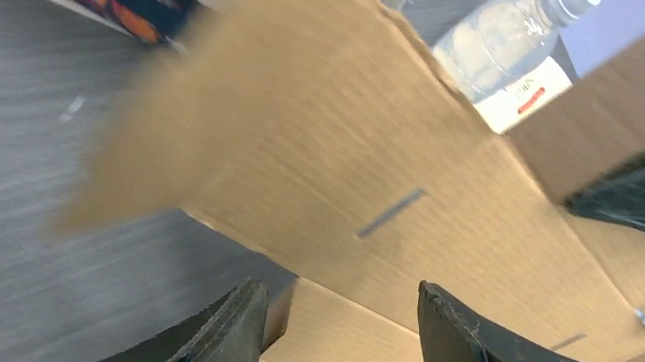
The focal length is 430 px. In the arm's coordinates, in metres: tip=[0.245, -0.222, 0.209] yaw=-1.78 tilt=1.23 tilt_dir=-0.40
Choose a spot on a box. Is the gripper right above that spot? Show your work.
Box: at (335, 158)
Spot straight below the gripper: (309, 301)
Gap right in the image ≈ -0.021 m (as if seen from straight overhead; perspective puts the point's pixel right of the landing spot)
Gap up in the image ≈ 0.029 m
Image right, in the arm's axes = (cos(yaw), sin(yaw)) = (cos(-1.78), sin(-1.78)) = (-0.208, -0.978)
Image up, in the arm's axes = (-sin(yaw), cos(yaw)) = (0.978, -0.208)
Move = gap right · image right + gap up · image up = -0.021 · (-0.208, -0.978) + 0.029 · (0.978, -0.208) = (0.033, 0.015) m
Goal = tip + move = (0.245, -0.222) + (0.033, 0.015) = (0.278, -0.207) m
Distance to move = √(0.033² + 0.015²) = 0.036 m
Lined up (within 0.02 m)? 0.036 ≥ 0.02, so no
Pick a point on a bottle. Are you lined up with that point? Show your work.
Bottle: at (496, 45)
Spot straight below the gripper: (309, 301)
Gap right in the image ≈ 0.146 m
Gap up in the image ≈ 0.199 m
Image right, in the arm's axes = (cos(yaw), sin(yaw)) = (cos(-1.78), sin(-1.78)) = (-0.208, -0.978)
Image up, in the arm's axes = (-sin(yaw), cos(yaw)) = (0.978, -0.208)
Move = gap right · image right + gap up · image up = 0.146 · (-0.208, -0.978) + 0.199 · (0.978, -0.208) = (0.164, -0.184) m
Goal = tip + move = (0.245, -0.222) + (0.164, -0.184) = (0.409, -0.406) m
Distance to move = √(0.164² + (-0.184)²) = 0.246 m
Lined up (within 0.02 m)? 0.246 ≥ 0.02, so no
